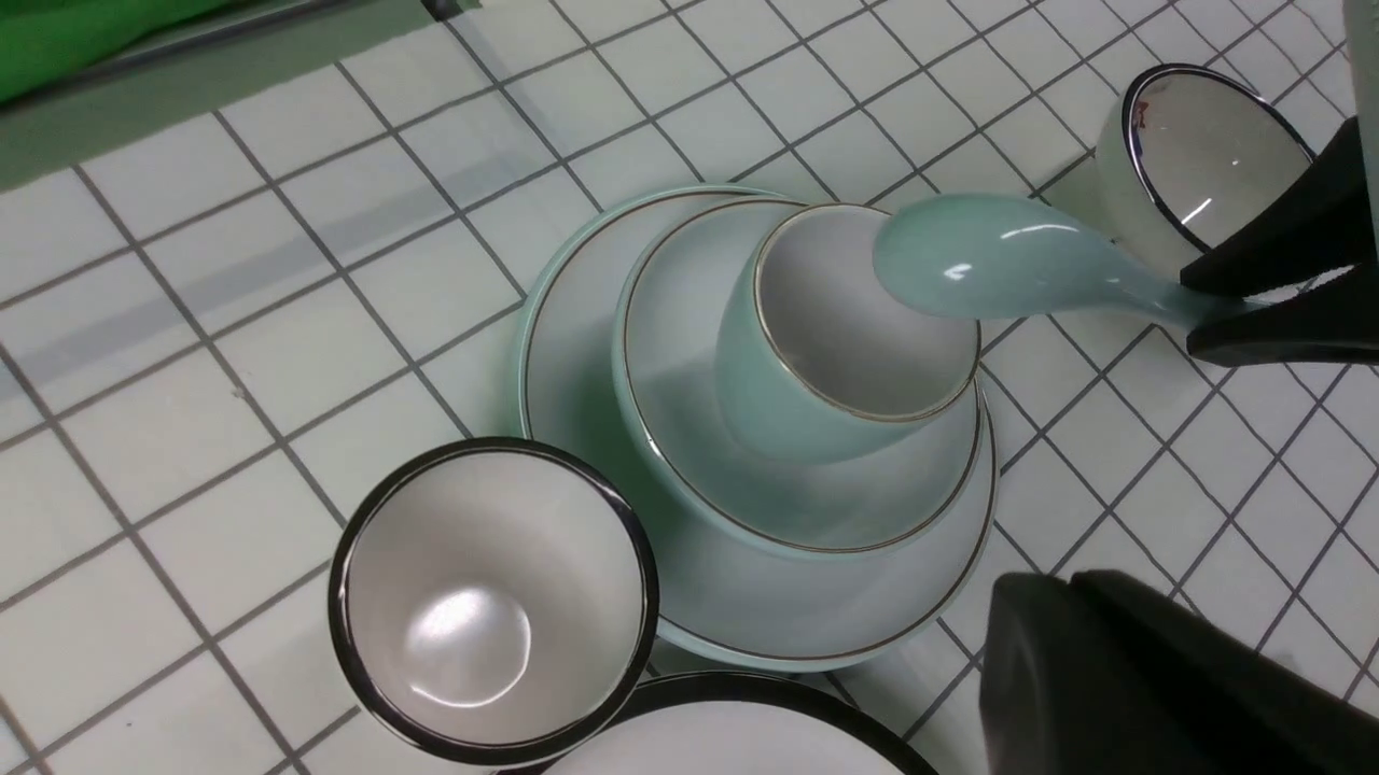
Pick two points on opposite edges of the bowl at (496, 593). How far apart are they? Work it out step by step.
Physical span ≈ 7.5 cm
Edge pixels: (329, 578), (654, 624)
Span in pixels = √((654 − 329)² + (624 − 578)²) = 328 px
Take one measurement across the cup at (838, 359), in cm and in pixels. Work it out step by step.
Physical span ≈ 6.6 cm
Edge pixels: (752, 254), (902, 437)
Span in pixels = √((902 − 752)² + (437 − 254)²) = 237 px
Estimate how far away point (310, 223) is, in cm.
32.8
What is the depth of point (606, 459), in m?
0.32
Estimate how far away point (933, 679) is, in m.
0.34
